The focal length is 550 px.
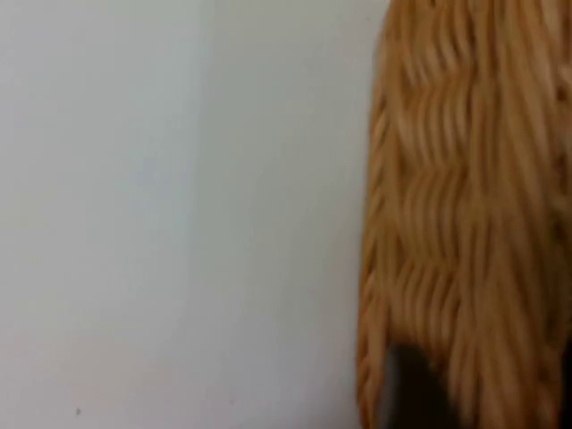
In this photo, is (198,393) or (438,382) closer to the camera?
(438,382)

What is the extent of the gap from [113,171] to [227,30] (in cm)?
4.6

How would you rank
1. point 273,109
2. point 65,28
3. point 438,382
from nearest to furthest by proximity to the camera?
point 438,382 → point 65,28 → point 273,109

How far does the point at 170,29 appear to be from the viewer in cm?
12.9

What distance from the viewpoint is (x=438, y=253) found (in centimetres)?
11.4

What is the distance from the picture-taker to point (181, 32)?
131mm

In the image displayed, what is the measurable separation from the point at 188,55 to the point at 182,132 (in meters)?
0.019

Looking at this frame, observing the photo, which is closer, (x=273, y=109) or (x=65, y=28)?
(x=65, y=28)

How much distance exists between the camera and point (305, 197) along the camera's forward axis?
148mm

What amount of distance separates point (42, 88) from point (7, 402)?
0.063 m

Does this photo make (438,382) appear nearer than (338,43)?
Yes

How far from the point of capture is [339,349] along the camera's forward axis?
0.150 m

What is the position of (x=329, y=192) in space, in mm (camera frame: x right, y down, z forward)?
(11, -9, 152)

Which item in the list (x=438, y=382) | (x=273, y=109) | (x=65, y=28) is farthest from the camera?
(x=273, y=109)

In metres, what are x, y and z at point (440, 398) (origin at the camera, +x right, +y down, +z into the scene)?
(0.025, 0.029, 0.092)

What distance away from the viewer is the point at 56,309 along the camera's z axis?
114 millimetres

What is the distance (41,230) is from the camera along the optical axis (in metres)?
0.113

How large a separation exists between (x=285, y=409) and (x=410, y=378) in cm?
5.3

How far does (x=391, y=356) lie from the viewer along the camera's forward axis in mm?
109

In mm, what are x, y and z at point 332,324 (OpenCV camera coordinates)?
(12, 27, 150)

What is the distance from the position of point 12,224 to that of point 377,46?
0.359ft

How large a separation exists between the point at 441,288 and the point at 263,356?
51 millimetres

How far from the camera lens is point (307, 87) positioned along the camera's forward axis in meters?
0.150
